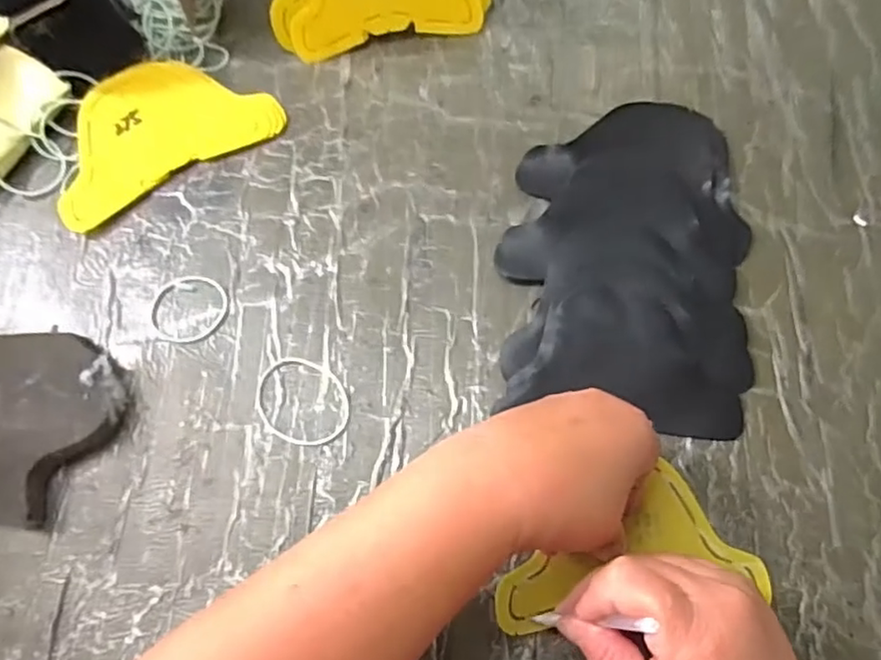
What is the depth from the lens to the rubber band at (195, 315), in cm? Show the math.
Edges: (151, 310), (230, 310)
True size across the line of sight ≈ 4.9 cm
Size in pixels = 230 − 151 = 79 px
Focal length ≈ 640 px
Distance from the camera = focal length × true size ÷ size in pixels = 640 × 4.9 ÷ 79 = 39.7 cm
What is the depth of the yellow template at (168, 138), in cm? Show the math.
Edges: (58, 216), (278, 101)
True size across the line of sight ≈ 16.6 cm
Size in pixels = √((278 − 58)² + (216 − 101)²) = 248 px
Distance from the camera = focal length × true size ÷ size in pixels = 640 × 16.6 ÷ 248 = 42.8 cm
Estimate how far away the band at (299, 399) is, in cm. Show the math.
Edges: (254, 403), (350, 403)
True size across the line of sight ≈ 5.6 cm
Size in pixels = 350 − 254 = 96 px
Distance from the camera = focal length × true size ÷ size in pixels = 640 × 5.6 ÷ 96 = 37.3 cm
